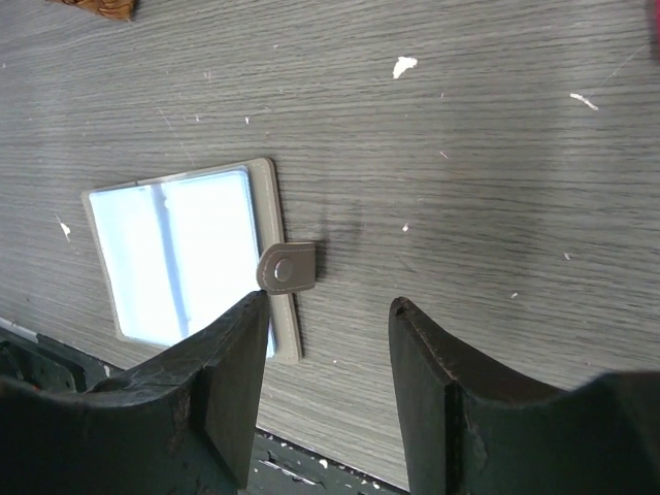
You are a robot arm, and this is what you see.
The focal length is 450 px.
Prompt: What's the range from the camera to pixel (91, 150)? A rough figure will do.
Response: 11 in

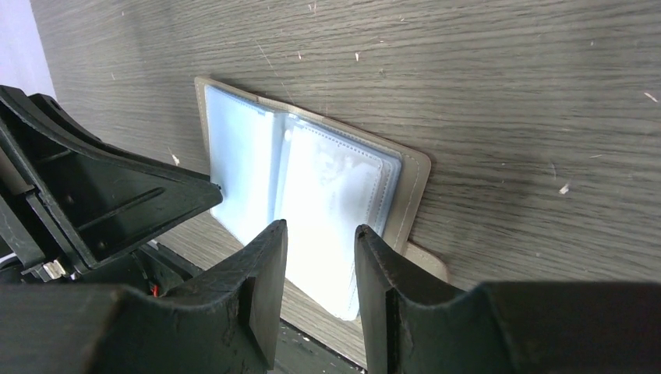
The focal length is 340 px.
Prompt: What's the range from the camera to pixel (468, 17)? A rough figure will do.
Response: 5 in

